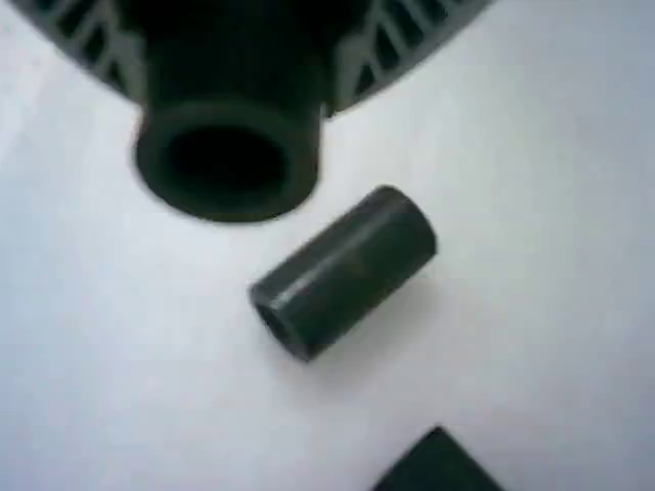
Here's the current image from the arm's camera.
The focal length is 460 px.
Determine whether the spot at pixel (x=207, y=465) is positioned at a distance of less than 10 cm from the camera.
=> no
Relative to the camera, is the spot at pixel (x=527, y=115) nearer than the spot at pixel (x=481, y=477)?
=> yes
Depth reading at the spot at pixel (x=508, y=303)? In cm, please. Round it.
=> 24 cm
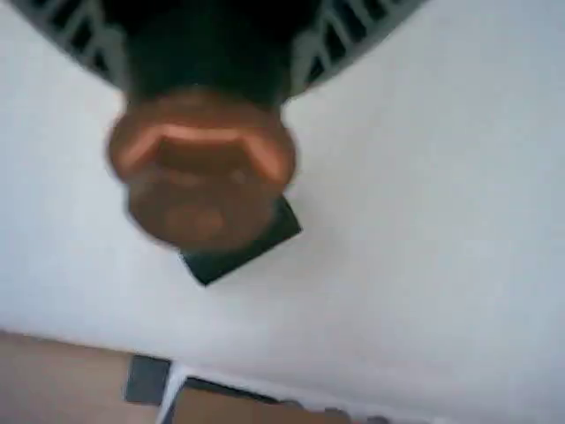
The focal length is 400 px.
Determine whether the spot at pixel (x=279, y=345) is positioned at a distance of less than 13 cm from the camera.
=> no
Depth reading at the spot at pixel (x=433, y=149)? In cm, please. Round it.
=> 29 cm
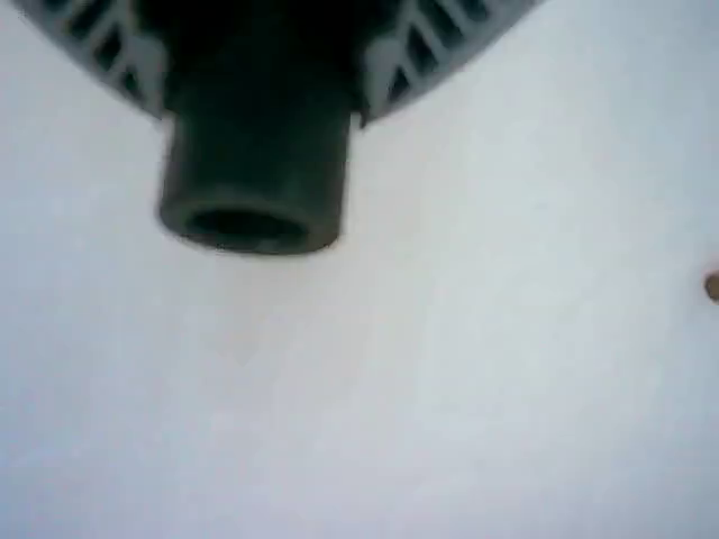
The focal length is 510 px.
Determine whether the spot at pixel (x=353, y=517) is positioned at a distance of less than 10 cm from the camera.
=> no
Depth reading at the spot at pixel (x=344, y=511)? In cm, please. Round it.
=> 24 cm
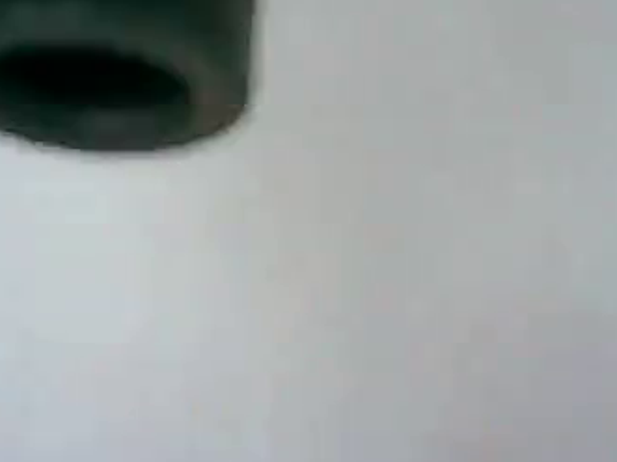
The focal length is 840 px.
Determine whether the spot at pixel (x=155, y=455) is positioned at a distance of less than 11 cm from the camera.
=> no
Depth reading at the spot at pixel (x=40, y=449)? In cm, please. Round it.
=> 24 cm
